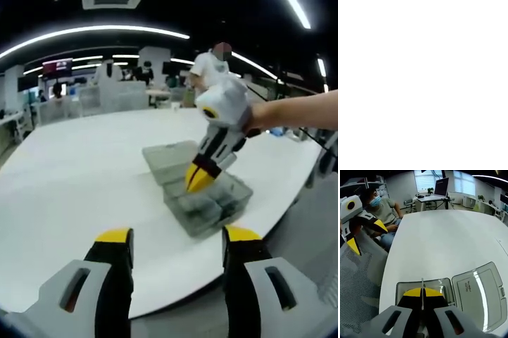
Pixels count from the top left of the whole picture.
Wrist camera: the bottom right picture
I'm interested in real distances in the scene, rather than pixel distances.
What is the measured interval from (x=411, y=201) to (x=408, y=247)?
4.108 metres

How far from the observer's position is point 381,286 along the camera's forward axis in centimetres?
18.8

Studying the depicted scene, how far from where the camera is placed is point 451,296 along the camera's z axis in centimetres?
12.1

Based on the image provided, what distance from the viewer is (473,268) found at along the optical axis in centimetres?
19.5

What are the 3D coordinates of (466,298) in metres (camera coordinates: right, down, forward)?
(0.088, 0.089, 0.111)

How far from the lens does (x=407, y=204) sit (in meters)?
2.980

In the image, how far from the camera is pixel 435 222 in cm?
41.4

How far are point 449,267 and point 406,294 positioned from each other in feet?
0.523

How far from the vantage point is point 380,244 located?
0.788 meters

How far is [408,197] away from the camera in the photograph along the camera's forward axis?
3.108 m

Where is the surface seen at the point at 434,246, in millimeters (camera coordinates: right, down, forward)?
(40, -27, 274)

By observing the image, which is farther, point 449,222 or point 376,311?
point 449,222

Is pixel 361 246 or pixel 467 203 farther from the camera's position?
pixel 467 203

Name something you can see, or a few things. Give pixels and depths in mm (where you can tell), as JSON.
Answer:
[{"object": "box tray", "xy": [407, 287], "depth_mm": 147}, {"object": "thin clear divider", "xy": [422, 291]}, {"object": "lid", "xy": [480, 294]}, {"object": "mesh office chair", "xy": [351, 285]}, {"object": "face mask", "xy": [375, 201]}]

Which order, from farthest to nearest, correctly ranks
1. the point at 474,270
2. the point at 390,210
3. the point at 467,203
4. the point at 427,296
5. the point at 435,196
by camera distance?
the point at 467,203, the point at 390,210, the point at 435,196, the point at 474,270, the point at 427,296

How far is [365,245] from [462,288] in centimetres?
31.5

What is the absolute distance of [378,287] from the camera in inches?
8.12

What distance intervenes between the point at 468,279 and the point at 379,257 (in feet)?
0.958
